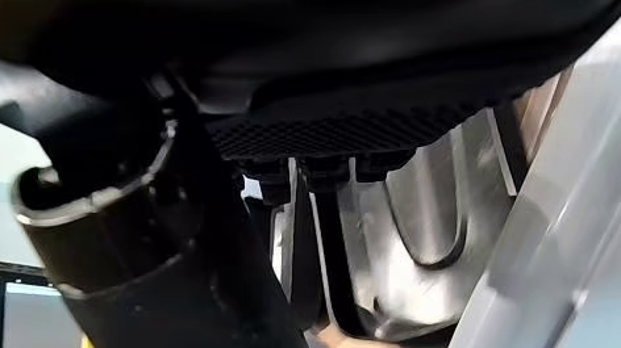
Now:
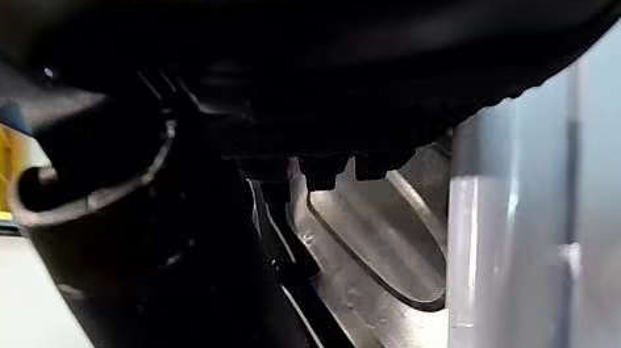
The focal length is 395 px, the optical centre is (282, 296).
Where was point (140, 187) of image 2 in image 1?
on the gripper
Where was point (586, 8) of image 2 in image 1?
on the gripper
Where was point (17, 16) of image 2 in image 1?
on the gripper
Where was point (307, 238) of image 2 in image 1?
hidden
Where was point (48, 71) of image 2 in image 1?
on the gripper
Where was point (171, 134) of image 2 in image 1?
on the gripper
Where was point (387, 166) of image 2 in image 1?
on the gripper
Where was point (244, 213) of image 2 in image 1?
on the gripper
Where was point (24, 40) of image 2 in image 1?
on the gripper
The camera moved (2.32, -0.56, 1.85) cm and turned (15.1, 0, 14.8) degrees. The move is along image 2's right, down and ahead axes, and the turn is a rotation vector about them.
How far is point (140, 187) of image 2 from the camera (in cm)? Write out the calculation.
In image 1: it moves with the camera, so can't triangulate
Depth ≈ 4.8 cm
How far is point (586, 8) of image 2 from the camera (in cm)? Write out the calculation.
In image 1: it moves with the camera, so can't triangulate
Depth ≈ 4.1 cm
